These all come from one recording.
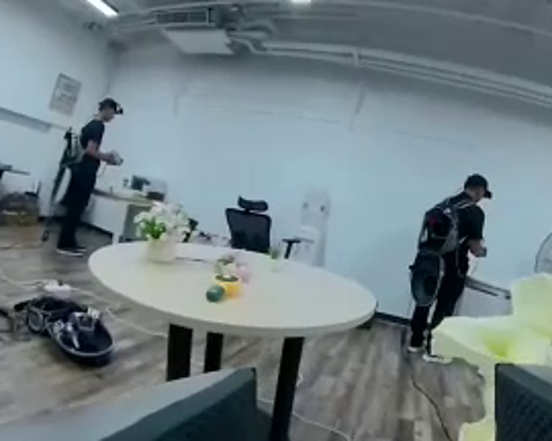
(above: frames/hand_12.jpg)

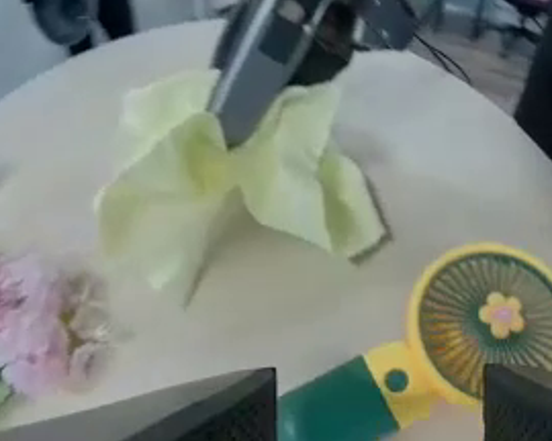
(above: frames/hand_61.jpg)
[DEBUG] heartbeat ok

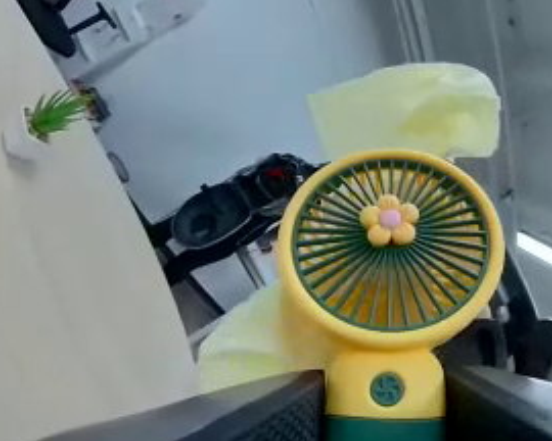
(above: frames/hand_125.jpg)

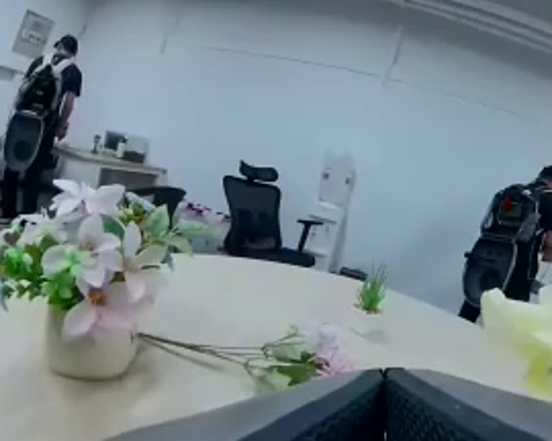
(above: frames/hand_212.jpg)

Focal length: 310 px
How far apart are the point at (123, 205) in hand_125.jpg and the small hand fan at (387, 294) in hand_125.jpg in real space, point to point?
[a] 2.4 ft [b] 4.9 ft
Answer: a
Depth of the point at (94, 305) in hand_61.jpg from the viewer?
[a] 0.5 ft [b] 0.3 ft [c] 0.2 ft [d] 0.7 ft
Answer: d
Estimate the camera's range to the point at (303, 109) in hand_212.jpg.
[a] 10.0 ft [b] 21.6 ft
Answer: a
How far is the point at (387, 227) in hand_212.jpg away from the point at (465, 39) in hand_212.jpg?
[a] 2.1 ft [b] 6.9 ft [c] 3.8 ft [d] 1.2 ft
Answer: b
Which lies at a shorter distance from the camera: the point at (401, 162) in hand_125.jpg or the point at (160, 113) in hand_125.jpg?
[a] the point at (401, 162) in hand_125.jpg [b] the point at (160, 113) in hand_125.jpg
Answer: a
